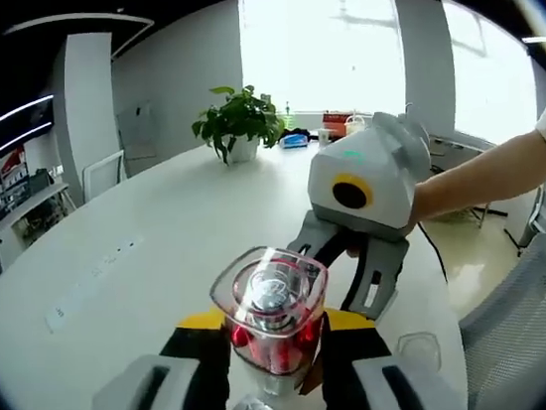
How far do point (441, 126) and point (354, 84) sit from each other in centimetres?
107.7

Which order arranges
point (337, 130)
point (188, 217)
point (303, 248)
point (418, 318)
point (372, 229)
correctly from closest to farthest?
1. point (372, 229)
2. point (303, 248)
3. point (418, 318)
4. point (188, 217)
5. point (337, 130)

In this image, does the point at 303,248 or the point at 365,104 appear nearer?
the point at 303,248

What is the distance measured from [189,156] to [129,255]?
3.089 feet

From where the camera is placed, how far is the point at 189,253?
34.8 cm

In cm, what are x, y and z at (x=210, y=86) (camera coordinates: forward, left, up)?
(220.5, 75.8, 145.4)

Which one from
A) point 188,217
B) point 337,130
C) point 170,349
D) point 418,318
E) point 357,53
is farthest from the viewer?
point 357,53

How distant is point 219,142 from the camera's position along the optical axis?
79.3 cm

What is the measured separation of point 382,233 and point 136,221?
1.817ft

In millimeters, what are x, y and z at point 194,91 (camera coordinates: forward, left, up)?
(2264, 1002, 1451)

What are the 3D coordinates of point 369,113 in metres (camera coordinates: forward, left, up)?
(1.954, -1.040, 1.004)

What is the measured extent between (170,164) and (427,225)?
7.360 feet

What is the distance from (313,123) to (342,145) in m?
2.238

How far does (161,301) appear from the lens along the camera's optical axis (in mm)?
248

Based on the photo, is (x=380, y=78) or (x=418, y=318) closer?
(x=418, y=318)

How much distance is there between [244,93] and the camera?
0.838 m

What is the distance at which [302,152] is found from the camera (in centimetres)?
98.8

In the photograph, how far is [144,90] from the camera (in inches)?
92.31

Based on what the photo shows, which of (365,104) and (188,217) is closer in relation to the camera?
(188,217)

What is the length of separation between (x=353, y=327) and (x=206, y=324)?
6.8 centimetres

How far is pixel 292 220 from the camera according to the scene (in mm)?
428

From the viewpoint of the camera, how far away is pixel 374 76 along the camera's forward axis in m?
1.744

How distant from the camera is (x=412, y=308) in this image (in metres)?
0.207
